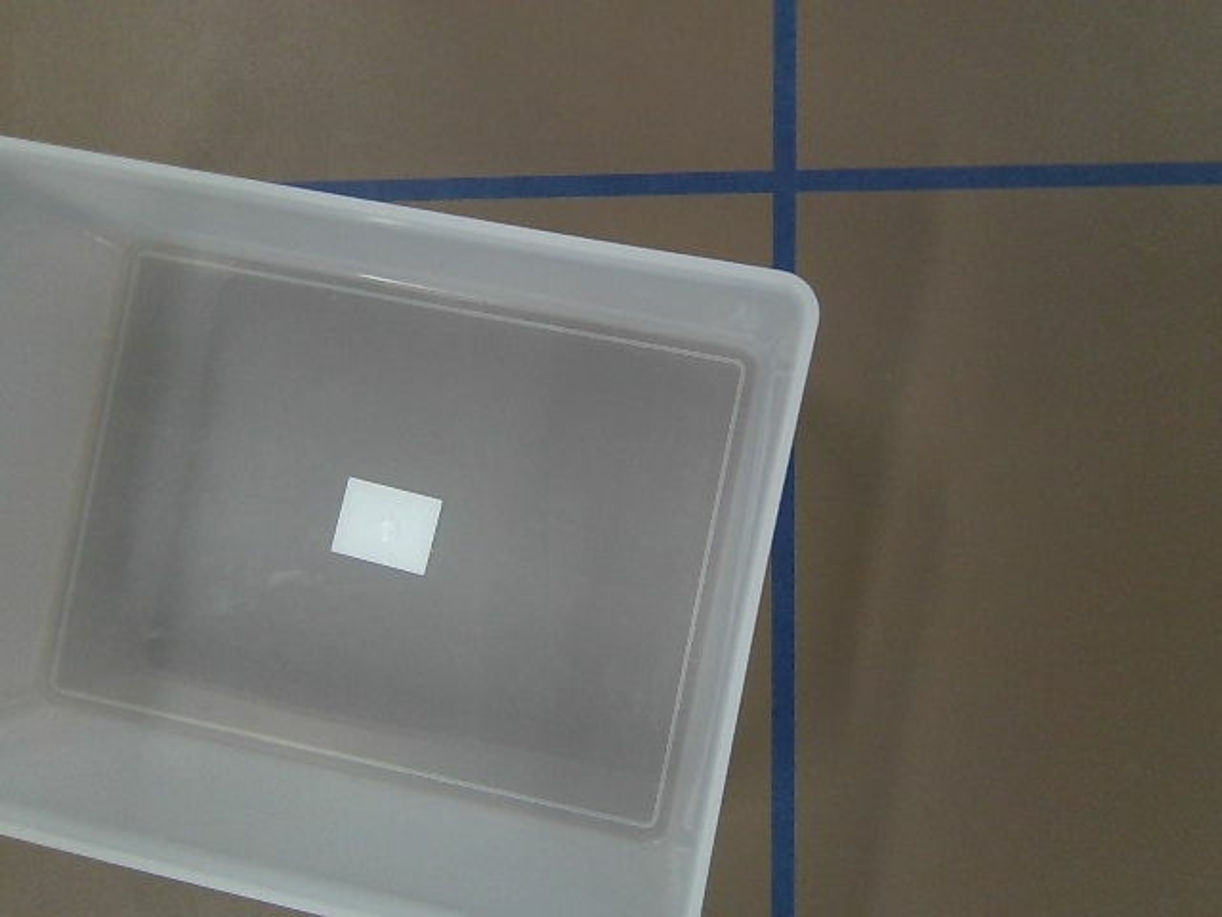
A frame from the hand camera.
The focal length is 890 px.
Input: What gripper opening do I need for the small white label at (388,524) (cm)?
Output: 4.4 centimetres
